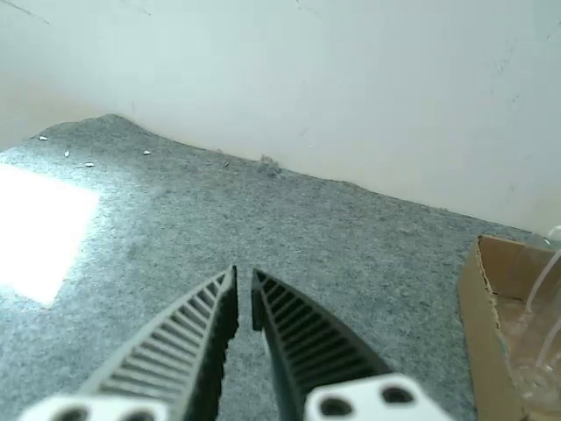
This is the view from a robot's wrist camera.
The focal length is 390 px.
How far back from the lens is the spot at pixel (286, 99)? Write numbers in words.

forty-nine centimetres

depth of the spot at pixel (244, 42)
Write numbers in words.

forty-seven centimetres

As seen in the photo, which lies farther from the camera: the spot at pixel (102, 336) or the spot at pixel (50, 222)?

the spot at pixel (50, 222)

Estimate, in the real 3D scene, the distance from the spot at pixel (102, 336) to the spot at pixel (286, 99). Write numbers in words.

thirty-three centimetres

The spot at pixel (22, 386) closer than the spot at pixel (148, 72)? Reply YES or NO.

YES

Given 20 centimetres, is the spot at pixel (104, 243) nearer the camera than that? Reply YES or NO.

NO

